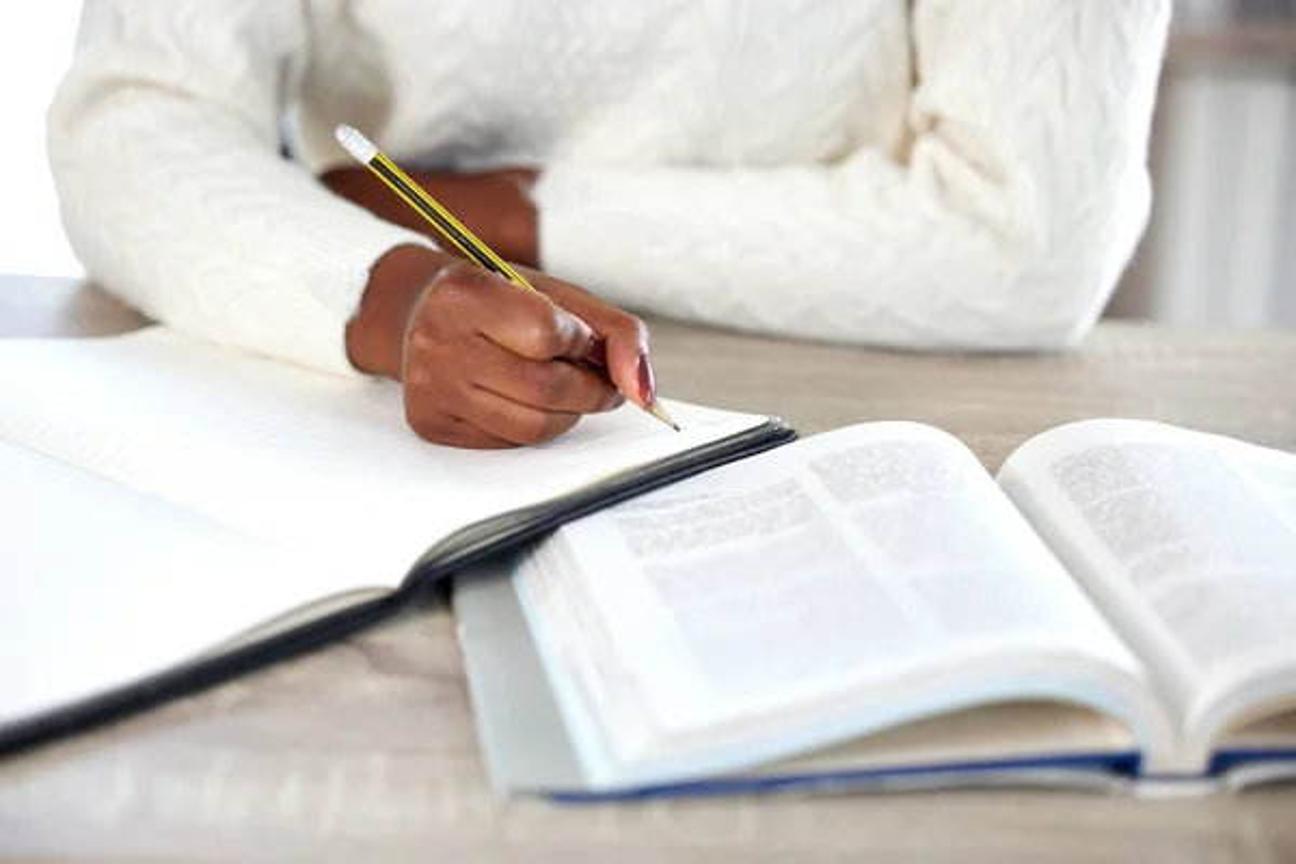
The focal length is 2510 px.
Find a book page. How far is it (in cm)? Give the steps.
Location: (802, 597)
Endpoints: (534, 627), (1061, 571)
Size in the image = sqrt((1061 - 534)^2 + (627 - 571)^2) = 530 px
True size ≈ 16.6 cm
Distance = focal length * true size / size in the image = 2510 * 16.6 / 530 = 78.6 cm
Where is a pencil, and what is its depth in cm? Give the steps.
Location: (443, 223)
Endpoints: (340, 128), (677, 426)
Size in the image = sqrt((677 - 340)^2 + (426 - 128)^2) = 450 px
True size ≈ 16.9 cm
Distance = focal length * true size / size in the image = 2510 * 16.9 / 450 = 94.3 cm
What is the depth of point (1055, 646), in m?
0.743
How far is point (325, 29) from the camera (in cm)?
120.3
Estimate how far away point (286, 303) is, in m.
1.067
